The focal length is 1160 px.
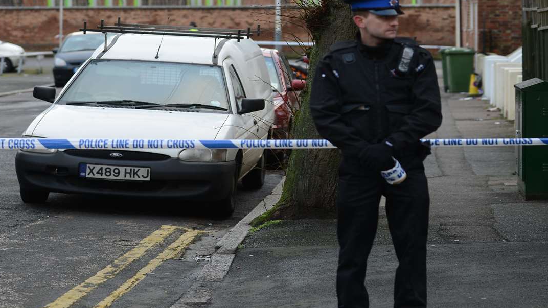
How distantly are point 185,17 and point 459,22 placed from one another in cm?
2100

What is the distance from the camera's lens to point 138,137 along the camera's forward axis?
10306 millimetres

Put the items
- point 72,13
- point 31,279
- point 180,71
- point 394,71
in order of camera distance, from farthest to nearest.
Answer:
point 72,13, point 180,71, point 31,279, point 394,71

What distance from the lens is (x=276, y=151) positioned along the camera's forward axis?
42.2 feet

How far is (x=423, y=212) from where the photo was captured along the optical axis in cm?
595

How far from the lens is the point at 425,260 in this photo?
6.23 m

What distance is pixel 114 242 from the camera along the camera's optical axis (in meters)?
9.24

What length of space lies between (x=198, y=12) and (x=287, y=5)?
1946 inches

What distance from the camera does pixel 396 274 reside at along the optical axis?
6010 millimetres

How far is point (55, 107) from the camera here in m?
11.2

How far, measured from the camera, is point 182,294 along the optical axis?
24.7 feet

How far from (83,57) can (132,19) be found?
95.0 feet

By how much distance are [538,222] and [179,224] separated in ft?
10.1

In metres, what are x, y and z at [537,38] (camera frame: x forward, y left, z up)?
(14.25, -3.16, 1.40)

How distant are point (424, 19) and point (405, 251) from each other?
5214 centimetres

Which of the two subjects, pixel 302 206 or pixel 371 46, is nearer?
pixel 371 46

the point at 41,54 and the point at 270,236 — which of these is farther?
the point at 41,54

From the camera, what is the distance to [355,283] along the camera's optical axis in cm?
599

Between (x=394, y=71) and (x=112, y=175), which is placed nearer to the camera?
(x=394, y=71)

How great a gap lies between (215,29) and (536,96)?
401 centimetres

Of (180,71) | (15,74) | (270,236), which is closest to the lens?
(270,236)

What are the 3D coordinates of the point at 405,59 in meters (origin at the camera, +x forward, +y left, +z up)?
(5.80, -0.65, 0.47)

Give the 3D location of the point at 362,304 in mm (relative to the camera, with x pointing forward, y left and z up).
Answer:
(5961, -447, -761)
